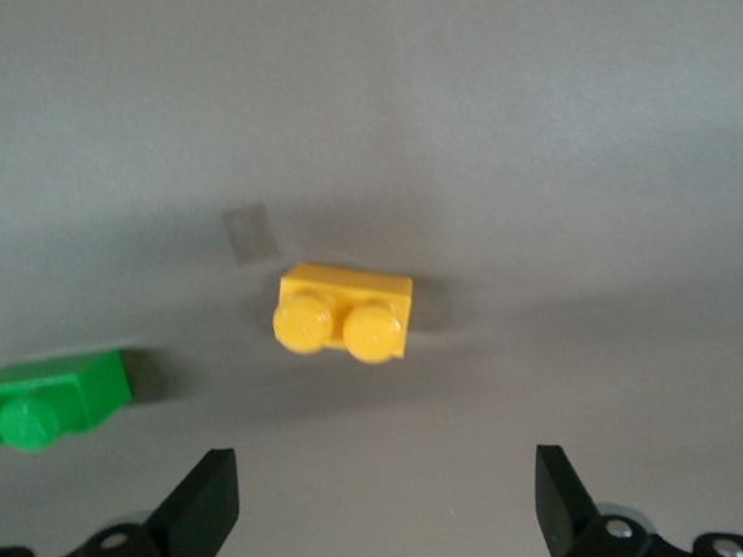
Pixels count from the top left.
Question: Keeping the yellow block near (x=344, y=311) visible while masking the green brick near (x=59, y=400), from which side of the image should a card slide in: left or right?
Answer: left

Question: Which side of the green brick near (x=59, y=400), right or left as the camera sees it, would you poke so that it slides closer to the yellow block near (x=344, y=311)?
Answer: left

Question: Which of the yellow block near (x=344, y=311) or the green brick near (x=59, y=400) sits with a smaller gap to the image's upper border?
Answer: the yellow block

